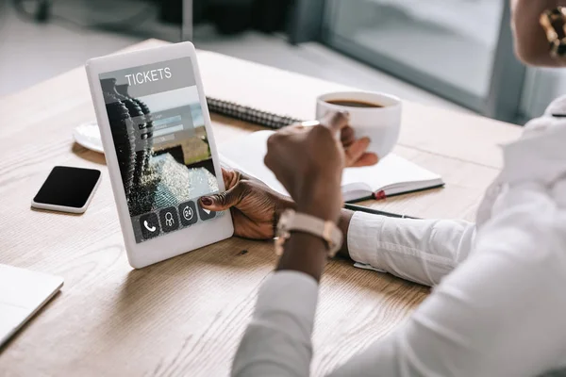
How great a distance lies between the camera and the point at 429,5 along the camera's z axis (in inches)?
157

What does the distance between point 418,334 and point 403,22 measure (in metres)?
3.62

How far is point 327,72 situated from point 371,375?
345 centimetres

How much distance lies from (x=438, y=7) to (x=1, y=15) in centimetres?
277

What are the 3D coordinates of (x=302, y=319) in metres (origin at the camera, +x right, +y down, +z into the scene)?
(0.02, 0.14, 0.78)

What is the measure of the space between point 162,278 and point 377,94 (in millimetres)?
409

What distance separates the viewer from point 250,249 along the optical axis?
113 centimetres

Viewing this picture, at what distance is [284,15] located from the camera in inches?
182

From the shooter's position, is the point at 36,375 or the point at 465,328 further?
the point at 36,375

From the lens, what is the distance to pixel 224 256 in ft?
3.63

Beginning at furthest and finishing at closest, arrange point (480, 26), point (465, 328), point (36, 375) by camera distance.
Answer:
point (480, 26) > point (36, 375) > point (465, 328)

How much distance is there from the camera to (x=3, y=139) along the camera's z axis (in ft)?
4.72

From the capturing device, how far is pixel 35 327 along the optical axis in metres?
0.92

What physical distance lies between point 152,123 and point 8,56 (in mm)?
3373

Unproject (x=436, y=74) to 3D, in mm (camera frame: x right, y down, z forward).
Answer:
(796, -590, 3877)

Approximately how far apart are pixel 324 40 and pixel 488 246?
3.89m

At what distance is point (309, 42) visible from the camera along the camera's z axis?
453 cm

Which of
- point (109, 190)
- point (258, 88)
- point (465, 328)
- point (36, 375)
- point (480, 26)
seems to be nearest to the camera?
point (465, 328)

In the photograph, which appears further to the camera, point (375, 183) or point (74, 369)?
point (375, 183)

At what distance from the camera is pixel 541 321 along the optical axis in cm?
70

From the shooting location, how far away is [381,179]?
1326mm

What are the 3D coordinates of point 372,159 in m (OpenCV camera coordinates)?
(0.12, -0.04, 1.00)
